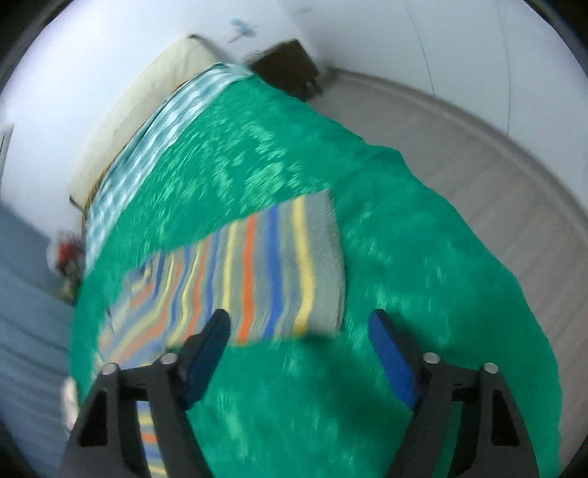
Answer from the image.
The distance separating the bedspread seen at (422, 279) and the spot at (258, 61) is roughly 1501 millimetres.
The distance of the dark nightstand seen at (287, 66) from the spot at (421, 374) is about 1613 millimetres.
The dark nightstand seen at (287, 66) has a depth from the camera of 1091 millimetres.
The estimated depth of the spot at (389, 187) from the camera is 152 millimetres.
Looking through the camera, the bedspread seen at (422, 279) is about 115 millimetres away.
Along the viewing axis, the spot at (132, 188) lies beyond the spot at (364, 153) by 838 millimetres.
